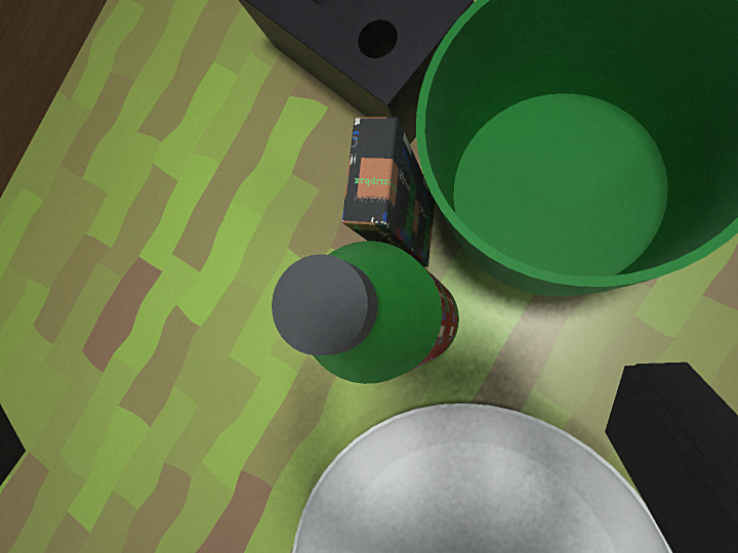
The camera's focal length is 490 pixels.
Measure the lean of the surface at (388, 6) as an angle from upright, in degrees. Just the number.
90

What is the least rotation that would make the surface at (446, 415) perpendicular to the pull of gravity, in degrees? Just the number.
40

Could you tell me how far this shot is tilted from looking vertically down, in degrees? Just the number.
15

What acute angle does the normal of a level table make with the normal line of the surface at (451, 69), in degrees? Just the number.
90

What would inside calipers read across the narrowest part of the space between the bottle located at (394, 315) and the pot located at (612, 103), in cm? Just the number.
2.1

